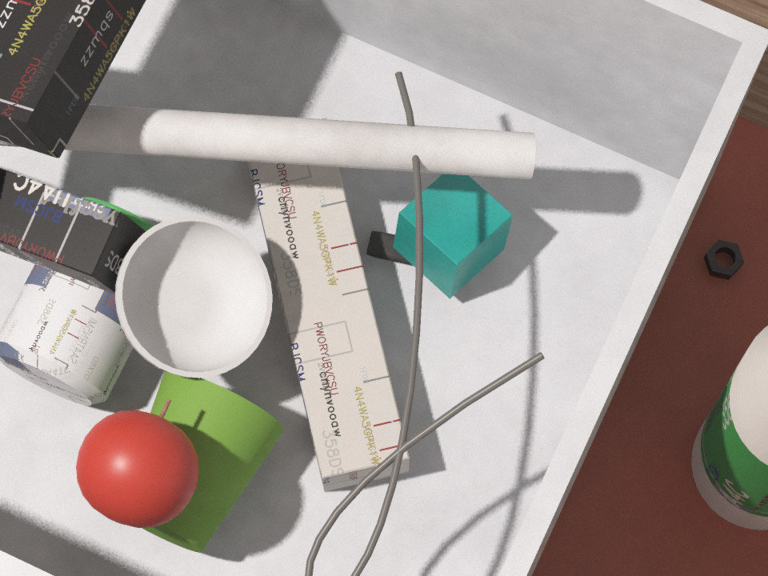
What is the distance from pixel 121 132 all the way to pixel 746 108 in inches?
38.59

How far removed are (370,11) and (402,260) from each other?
14.3 centimetres

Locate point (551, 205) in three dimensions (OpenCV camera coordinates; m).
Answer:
(0.097, -0.048, 1.346)

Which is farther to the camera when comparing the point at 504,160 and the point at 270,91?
the point at 270,91

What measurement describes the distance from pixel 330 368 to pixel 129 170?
0.589 ft

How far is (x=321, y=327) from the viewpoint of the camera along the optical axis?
1.285 meters

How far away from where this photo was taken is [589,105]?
130.6 centimetres

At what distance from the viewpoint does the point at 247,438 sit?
124.6 cm

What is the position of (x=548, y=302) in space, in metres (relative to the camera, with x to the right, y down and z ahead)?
(0.094, 0.008, 1.330)

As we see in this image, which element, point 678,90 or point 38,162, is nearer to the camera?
point 678,90

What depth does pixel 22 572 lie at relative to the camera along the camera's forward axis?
42.10 inches

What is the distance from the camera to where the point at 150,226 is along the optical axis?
50.34 inches

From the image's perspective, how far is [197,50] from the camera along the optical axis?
1.372 meters

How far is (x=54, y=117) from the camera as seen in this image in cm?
115.5

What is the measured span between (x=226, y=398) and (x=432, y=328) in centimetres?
14.5

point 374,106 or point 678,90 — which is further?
point 374,106

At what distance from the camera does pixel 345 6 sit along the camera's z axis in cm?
133.4
